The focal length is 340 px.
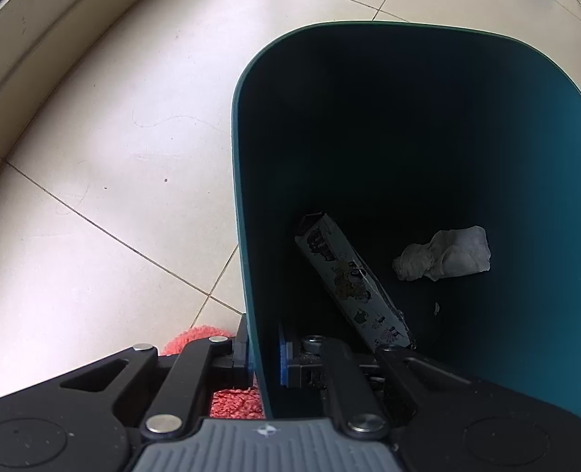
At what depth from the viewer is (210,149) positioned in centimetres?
44.3

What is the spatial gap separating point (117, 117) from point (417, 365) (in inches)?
20.65

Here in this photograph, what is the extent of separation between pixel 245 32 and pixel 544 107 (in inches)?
19.85

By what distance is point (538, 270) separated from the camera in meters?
0.21

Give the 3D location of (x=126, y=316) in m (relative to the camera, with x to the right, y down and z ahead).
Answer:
(-0.198, 0.097, 0.376)

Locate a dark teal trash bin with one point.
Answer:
(569,171)

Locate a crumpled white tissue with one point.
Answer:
(444, 254)

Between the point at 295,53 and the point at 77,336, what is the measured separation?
408 millimetres

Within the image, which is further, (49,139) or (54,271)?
(49,139)

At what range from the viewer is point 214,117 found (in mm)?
459

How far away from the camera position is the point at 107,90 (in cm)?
47.6

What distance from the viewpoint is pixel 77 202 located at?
41.8 centimetres

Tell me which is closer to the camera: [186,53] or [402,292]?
[402,292]

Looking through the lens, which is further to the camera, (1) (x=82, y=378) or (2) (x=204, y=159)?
(2) (x=204, y=159)

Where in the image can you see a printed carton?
[352, 283]

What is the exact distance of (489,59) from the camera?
151mm

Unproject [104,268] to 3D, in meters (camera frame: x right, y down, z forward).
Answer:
(-0.235, 0.040, 0.392)

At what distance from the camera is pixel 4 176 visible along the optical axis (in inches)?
16.95

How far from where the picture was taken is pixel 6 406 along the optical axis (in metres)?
0.05

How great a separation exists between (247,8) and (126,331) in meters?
0.58
